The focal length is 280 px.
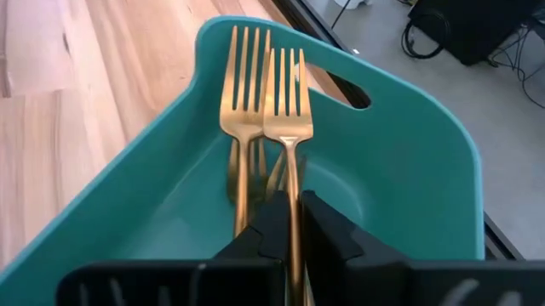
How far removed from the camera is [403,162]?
157 millimetres

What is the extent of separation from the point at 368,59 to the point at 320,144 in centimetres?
174.6

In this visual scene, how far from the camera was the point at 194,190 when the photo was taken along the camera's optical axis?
169 millimetres

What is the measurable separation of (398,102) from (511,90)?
2351mm

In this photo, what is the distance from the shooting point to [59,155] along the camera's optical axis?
6.71 inches

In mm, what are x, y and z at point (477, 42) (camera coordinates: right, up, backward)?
(1329, 720, -1752)

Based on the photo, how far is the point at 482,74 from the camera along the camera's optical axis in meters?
1.89

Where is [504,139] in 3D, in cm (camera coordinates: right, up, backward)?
(135.1, 8.7, -157.4)

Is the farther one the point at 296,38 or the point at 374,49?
the point at 374,49

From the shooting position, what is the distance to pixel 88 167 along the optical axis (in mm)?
170

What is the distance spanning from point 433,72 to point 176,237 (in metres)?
2.05

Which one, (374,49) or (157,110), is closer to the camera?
(157,110)

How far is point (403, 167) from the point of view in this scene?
15.8 cm

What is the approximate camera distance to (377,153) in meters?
0.17

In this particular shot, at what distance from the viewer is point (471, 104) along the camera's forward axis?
1680 millimetres

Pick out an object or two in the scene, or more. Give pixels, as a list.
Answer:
- gold fork (286, 110)

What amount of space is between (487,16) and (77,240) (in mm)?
2244

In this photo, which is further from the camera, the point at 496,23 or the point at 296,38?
the point at 496,23
